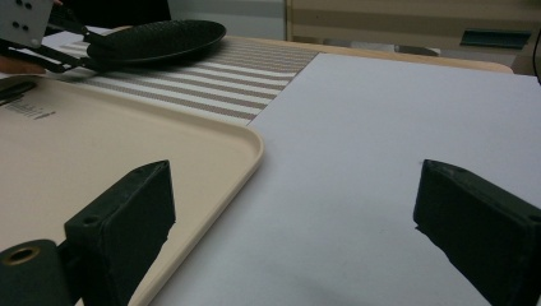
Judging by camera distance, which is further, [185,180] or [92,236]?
[185,180]

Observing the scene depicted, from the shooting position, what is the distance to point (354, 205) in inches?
7.03

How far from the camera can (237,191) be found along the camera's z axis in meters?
0.183

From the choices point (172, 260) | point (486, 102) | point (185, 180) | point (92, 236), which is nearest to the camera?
point (92, 236)

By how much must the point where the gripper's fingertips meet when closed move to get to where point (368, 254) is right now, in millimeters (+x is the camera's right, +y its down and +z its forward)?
(45, 47, 39)

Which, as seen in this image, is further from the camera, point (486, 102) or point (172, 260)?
point (486, 102)

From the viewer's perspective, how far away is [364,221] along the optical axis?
16.9 cm

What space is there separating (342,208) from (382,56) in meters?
0.324

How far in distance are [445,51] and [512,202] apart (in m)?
1.415

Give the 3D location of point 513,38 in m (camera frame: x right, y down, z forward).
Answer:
(0.939, -0.442, 1.059)

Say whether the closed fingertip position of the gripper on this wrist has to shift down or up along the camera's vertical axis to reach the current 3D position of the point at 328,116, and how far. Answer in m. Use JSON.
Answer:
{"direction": "up", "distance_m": 0.044}

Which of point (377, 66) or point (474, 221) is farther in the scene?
point (377, 66)

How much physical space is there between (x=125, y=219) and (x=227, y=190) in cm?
10.8

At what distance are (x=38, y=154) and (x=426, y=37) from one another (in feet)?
4.558

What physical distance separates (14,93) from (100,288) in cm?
39.1

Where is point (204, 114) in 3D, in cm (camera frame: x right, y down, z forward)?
(-6.5, -4.0, 27.8)

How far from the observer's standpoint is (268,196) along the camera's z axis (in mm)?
188

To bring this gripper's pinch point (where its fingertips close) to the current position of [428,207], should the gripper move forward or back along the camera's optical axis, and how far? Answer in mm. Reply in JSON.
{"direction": "back", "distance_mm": 26}

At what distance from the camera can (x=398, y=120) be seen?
254 mm

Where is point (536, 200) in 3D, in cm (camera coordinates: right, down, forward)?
(17.1, 3.0, 17.6)

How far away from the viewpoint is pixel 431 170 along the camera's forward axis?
3.29 inches

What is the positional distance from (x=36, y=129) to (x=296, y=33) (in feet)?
4.490

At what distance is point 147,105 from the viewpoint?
27.7 cm

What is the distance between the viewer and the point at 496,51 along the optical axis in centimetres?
110.5

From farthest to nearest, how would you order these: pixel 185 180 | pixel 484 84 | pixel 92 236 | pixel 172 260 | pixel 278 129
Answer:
pixel 484 84 → pixel 278 129 → pixel 185 180 → pixel 172 260 → pixel 92 236

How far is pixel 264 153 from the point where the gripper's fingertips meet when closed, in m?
0.114

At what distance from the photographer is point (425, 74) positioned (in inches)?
12.84
